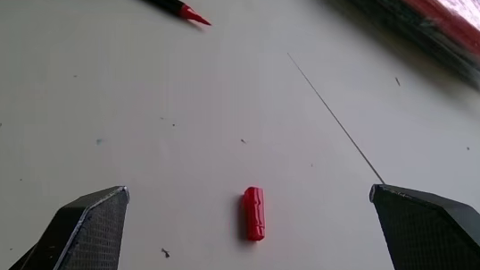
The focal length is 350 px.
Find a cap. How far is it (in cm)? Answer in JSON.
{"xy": [252, 215], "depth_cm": 21.2}
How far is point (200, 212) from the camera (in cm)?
20.8
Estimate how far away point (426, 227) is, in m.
0.077
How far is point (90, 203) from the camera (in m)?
0.079
